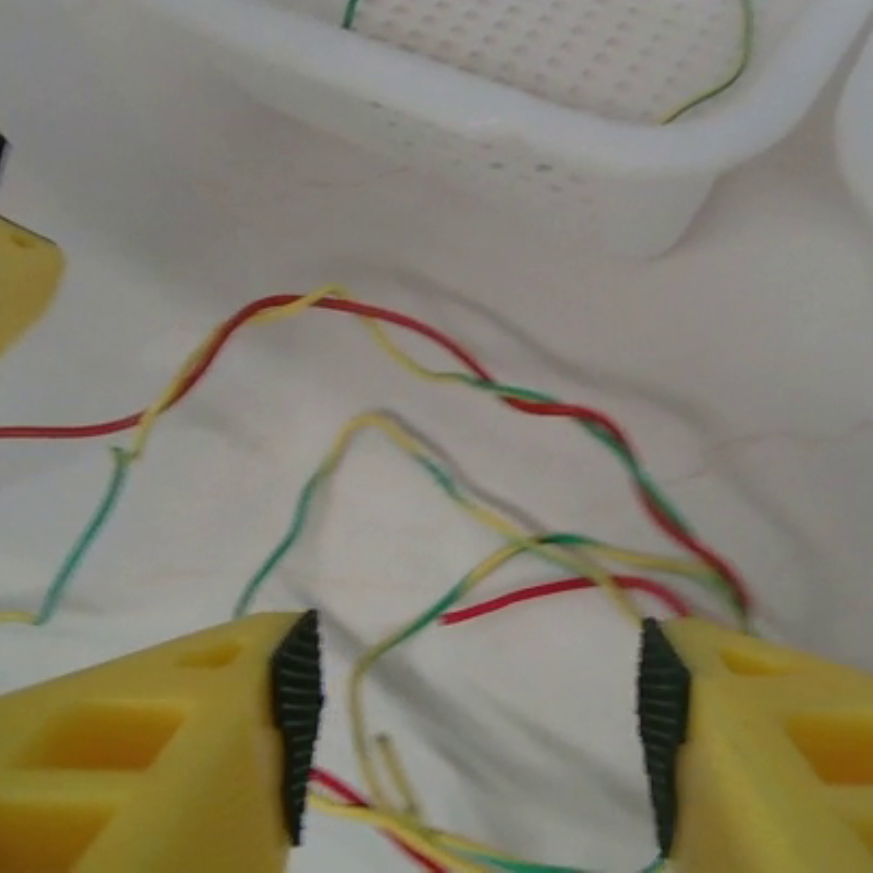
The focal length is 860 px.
Input: What vertical correction in the tool frame aligns the tool tip with the white basket at (557, 5)?
Output: 4.2 cm up
Input: Would moving the gripper 24 cm in its pointing direction leave it still before the white basket at (557, 5)? Answer yes or no.
Output: yes
Input: so is the white basket at (557, 5) left of the tool tip or what
Answer yes or no.
Output: no
